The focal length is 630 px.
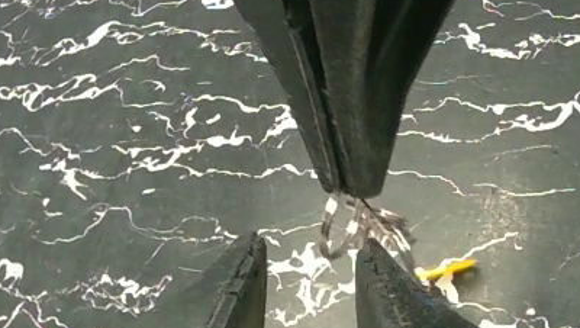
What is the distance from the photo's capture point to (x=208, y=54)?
49.3 cm

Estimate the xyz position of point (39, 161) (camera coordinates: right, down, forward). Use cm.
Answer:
(-20.2, -0.2, 51.5)

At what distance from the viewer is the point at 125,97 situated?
0.508 metres

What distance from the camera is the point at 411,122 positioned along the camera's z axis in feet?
1.290

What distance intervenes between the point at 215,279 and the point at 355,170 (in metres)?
0.053

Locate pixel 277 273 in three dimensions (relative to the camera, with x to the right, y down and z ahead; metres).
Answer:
(-0.007, 0.067, 0.384)

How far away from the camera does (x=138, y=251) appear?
434mm

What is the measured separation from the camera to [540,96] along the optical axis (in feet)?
1.202

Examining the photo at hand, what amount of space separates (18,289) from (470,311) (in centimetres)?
32.3

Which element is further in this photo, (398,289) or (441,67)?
(441,67)

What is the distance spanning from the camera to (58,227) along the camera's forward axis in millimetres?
474

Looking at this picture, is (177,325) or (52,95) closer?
(177,325)

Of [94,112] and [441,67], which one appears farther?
[94,112]

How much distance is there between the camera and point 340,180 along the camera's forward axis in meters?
0.153

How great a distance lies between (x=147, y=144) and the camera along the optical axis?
476 mm

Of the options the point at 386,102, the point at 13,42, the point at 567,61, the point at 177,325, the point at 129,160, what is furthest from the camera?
the point at 13,42

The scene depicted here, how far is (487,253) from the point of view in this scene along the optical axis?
0.338 m

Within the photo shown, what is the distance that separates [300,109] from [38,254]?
386 mm

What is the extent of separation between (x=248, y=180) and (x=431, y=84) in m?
0.136

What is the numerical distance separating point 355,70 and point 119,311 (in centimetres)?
33.7

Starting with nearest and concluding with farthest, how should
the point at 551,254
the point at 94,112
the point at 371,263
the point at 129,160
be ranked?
the point at 371,263
the point at 551,254
the point at 129,160
the point at 94,112

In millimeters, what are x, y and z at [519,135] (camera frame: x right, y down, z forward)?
(135, -16, 361)

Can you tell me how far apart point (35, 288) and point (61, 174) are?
0.297 ft
